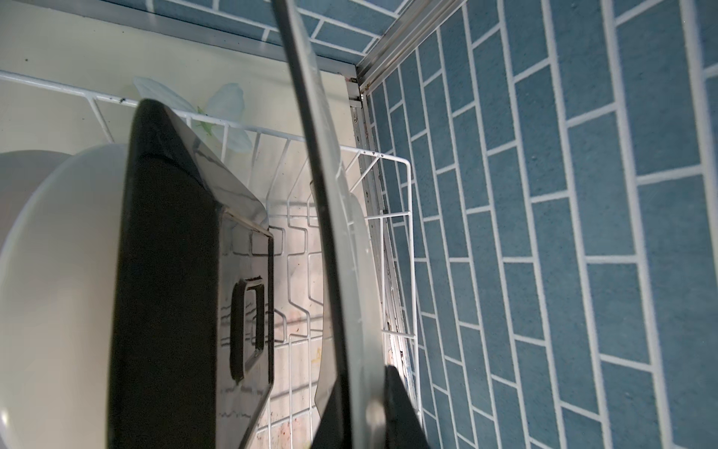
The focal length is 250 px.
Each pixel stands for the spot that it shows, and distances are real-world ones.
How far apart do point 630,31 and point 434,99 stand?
203 millimetres

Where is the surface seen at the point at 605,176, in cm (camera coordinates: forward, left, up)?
(23.2, -22.1, 5.1)

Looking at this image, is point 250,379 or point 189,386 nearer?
point 189,386

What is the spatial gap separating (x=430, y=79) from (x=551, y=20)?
15.2 centimetres

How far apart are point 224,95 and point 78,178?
0.759ft

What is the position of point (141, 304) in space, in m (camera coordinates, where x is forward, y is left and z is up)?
(0.091, 0.080, -0.023)

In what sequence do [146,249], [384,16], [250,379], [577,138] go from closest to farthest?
1. [146,249]
2. [250,379]
3. [577,138]
4. [384,16]

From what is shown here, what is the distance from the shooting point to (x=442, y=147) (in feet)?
1.22

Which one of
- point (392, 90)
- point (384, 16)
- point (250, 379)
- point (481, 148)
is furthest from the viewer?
point (392, 90)

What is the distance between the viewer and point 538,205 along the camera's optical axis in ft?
0.92

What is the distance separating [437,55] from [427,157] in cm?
13.1

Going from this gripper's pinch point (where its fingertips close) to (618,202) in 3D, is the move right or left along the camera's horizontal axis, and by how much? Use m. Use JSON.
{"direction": "right", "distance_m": 0.229}

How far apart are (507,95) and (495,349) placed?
0.30m

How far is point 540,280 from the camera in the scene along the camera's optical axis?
288mm

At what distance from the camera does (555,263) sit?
0.27m

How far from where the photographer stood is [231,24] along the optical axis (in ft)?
1.05

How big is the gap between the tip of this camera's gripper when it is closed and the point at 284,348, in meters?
0.27

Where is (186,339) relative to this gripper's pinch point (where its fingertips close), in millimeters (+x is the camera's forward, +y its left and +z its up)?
(12, 74, 10)

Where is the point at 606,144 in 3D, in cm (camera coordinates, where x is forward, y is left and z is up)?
(22.9, -21.9, 7.7)

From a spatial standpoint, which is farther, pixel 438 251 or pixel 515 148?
pixel 438 251

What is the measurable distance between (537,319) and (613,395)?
86 mm

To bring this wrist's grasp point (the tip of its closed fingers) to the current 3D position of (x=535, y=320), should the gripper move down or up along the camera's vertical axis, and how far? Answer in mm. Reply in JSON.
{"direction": "down", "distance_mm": 43}

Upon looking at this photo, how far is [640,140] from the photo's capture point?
0.697 feet

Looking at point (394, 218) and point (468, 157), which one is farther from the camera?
point (394, 218)

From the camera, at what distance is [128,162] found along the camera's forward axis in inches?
3.66

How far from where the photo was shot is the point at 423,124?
1.296 ft

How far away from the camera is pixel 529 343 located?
308 mm
